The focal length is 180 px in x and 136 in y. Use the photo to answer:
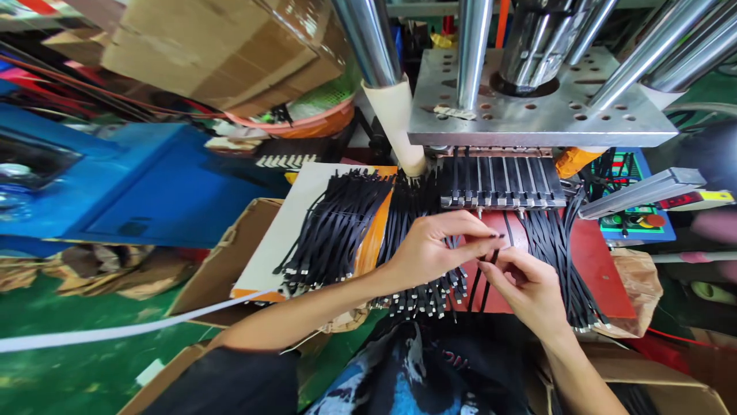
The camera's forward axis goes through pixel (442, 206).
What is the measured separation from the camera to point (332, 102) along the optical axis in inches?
20.07

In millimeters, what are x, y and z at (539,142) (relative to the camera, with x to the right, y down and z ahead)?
(108, -94, 200)

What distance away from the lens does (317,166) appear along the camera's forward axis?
46.0 centimetres

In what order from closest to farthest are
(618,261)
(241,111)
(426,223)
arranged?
(426,223), (241,111), (618,261)

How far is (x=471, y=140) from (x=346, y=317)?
3.612 ft

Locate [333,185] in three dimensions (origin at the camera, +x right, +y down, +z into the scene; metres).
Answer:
(-0.242, -0.064, 0.404)

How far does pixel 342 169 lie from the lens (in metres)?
0.449

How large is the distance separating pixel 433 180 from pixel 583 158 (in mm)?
309

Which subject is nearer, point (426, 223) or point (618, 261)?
point (426, 223)

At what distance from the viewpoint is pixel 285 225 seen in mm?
381

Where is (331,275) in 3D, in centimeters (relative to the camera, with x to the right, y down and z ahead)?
(-18.4, 15.2, 30.2)

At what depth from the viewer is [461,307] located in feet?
1.014

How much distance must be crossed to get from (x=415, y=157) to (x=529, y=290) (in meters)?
0.342

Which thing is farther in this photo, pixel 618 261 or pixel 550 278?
pixel 618 261

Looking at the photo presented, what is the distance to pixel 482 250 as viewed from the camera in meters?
0.172

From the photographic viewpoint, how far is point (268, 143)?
1.850 ft

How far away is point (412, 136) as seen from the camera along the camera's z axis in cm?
19.5

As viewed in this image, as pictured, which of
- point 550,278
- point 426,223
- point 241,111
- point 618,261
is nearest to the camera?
point 426,223

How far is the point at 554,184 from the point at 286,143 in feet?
2.469

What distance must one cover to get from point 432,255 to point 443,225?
38mm

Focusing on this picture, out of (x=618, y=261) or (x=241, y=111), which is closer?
(x=241, y=111)

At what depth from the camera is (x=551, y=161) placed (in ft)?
1.111

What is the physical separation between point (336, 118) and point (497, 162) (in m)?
0.523
